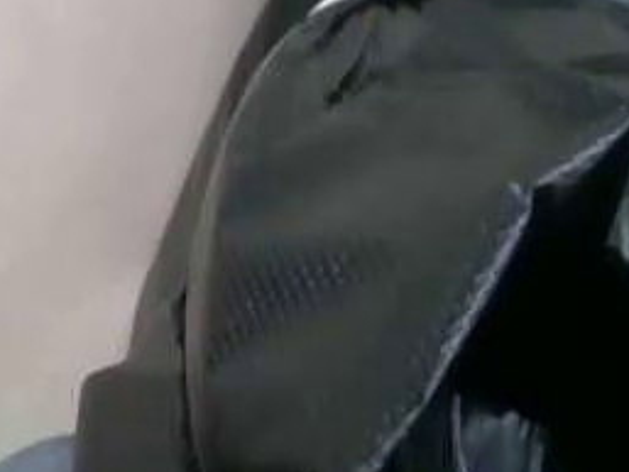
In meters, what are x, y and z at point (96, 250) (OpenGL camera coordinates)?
(-0.126, -0.006, -0.452)

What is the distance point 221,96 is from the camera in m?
0.423

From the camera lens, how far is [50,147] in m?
0.415

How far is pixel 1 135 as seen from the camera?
15.92 inches

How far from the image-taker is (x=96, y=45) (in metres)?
0.395

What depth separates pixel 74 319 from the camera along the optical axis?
1.549 feet

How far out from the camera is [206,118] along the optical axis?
42.9cm

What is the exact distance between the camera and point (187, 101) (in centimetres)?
42.1

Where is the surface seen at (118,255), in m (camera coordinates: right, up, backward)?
(-0.114, -0.008, -0.457)

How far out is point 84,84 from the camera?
1.322 feet
